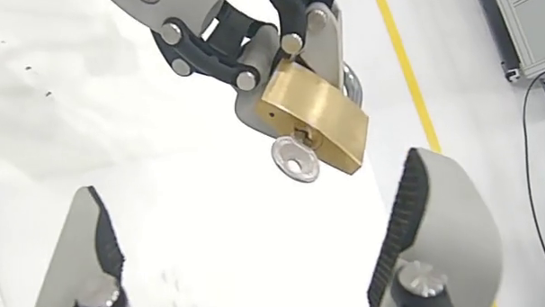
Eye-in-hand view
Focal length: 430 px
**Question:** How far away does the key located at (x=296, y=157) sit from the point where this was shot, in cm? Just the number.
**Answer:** 15.5

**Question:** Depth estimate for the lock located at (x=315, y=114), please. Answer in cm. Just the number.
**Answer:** 15.7

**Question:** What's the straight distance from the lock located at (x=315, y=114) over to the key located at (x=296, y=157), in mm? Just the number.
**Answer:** 17

